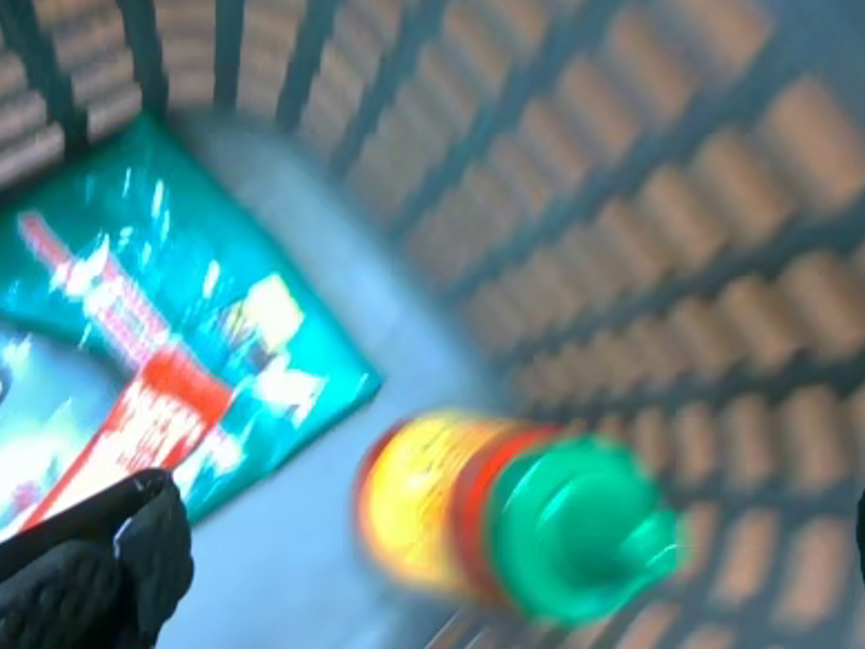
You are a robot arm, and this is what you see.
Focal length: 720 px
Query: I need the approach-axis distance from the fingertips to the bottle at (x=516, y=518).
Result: Approximately 5.4 cm
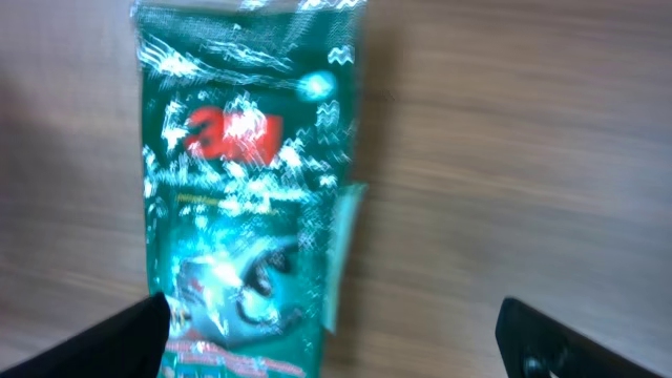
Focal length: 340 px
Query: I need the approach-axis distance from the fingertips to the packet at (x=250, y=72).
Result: Approximately 13.0 cm
